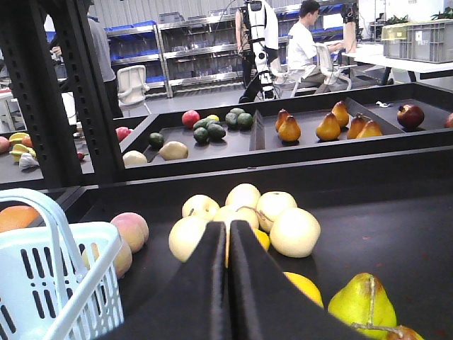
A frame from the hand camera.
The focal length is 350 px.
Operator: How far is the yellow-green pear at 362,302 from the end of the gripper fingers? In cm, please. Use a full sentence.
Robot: The separation between the fingertips and the yellow-green pear at 362,302 measures 33.6 cm.
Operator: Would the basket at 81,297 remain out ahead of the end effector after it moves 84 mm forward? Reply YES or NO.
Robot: YES
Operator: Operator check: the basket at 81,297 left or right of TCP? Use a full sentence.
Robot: With respect to the fingers, the basket at 81,297 is located on the left.
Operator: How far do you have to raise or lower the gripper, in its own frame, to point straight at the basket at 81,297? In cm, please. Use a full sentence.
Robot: The gripper's vertical error to the basket at 81,297, expressed in its own frame, is 17.2 cm down.
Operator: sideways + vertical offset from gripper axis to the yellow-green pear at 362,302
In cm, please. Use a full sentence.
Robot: To center the yellow-green pear at 362,302 on the tool axis, the gripper moves 15.4 cm to the right and 21.7 cm down.
